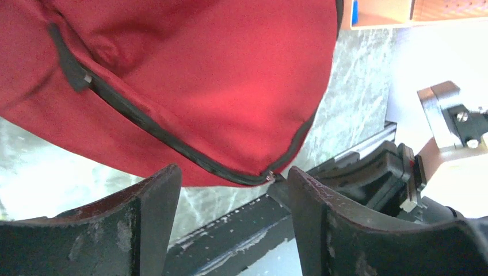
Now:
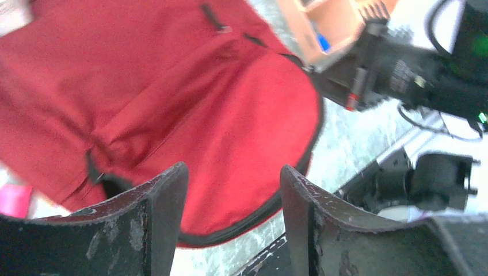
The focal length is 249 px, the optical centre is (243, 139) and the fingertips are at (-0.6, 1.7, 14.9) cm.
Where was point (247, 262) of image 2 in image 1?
[177, 239]
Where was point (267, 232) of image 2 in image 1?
[210, 210]
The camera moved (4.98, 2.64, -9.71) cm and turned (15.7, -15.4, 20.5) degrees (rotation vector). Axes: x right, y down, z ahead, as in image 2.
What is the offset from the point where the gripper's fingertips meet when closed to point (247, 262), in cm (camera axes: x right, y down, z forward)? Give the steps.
In image 1: (177, 239)
Lens distortion: small
Corrected for the turn = (177, 239) rotated by (-15.7, 15.4, -20.5) degrees = (298, 335)
Parallax in y = 335 - 262 = 73 px
Pixels from centre = 335 - 139 = 196 px
Depth = (focal length · move down - pixels from centre · move ahead) / parallax = (249 · 2.64 - 196 · (-9.71)) / 73 = (657.36 - (-1903.16)) / 73 = 2560.52 / 73 = 35.1 cm
Right of the camera ≈ 0.5 cm
Down from the camera ≈ 17.5 cm
From the fingertips = (right, down, depth) - fingertips = (0.5, 17.5, 35.1) - (-0.6, 1.7, 14.9) = (1.1, 15.8, 20.2) cm
Would the fingertips close on that exact spot? no
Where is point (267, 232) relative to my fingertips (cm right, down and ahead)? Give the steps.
In image 1: (210, 210)
Lens distortion: small
Corrected for the turn = (210, 210) rotated by (-15.7, 15.4, -20.5) degrees = (321, 289)
Parallax in y = 289 - 232 = 57 px
Pixels from centre = 289 - 139 = 150 px
Depth = (focal length · move down - pixels from centre · move ahead) / parallax = (249 · 2.64 - 150 · (-9.71)) / 57 = (657.36 - (-1456.5)) / 57 = 2113.86 / 57 = 37.1 cm
Right of the camera = (x - centre x) · depth / focal length = (267 - 243) · 37.1 / 249 = 3.6 cm
Down from the camera = (y - centre y) · depth / focal length = (232 - 139) · 37.1 / 249 = 13.9 cm
From the fingertips = (right, down, depth) - fingertips = (3.6, 13.9, 37.1) - (-0.6, 1.7, 14.9) = (4.2, 12.2, 22.2) cm
Would the fingertips close on that exact spot? no
